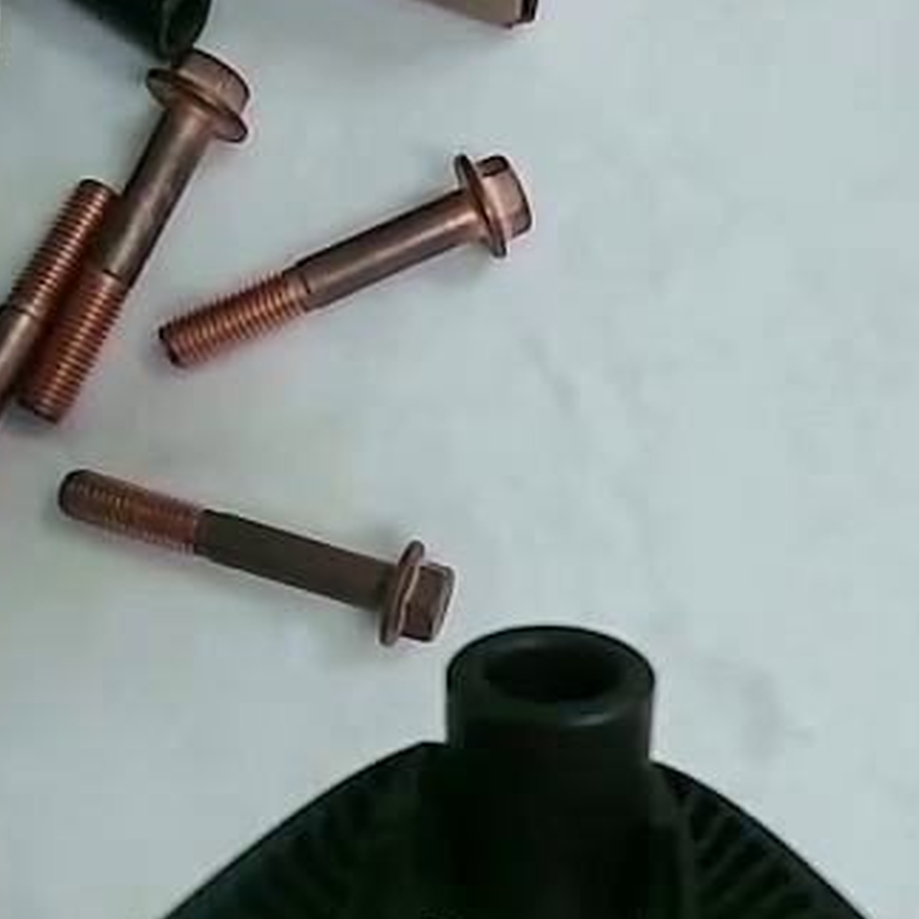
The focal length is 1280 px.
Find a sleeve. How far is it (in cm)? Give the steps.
Position in the image: (547, 883)
Endpoints: (453, 836), (652, 836)
Size in the image = 652 − 453 = 199 px
Actual size ≈ 2.1 cm
Depth = focal length × actual size / size in the image = 1280 × 2.1 / 199 = 13.5 cm
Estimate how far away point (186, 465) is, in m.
0.25
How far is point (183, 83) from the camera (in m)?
0.24
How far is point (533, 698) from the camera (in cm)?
13.8
